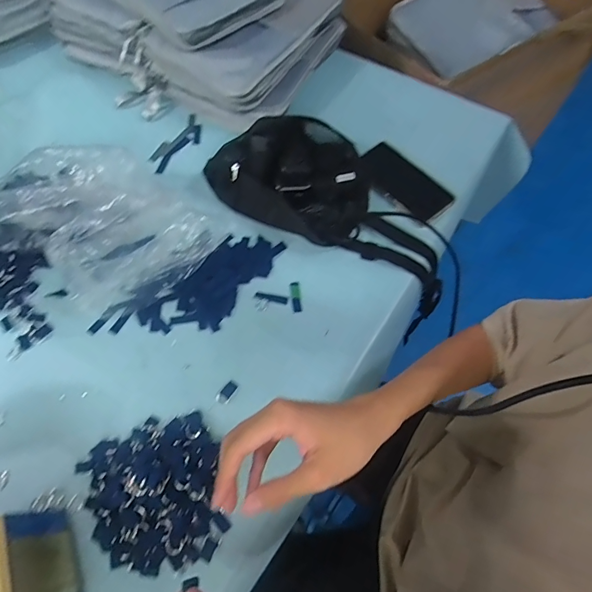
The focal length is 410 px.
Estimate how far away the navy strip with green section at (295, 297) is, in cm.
57.7
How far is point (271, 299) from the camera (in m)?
0.577
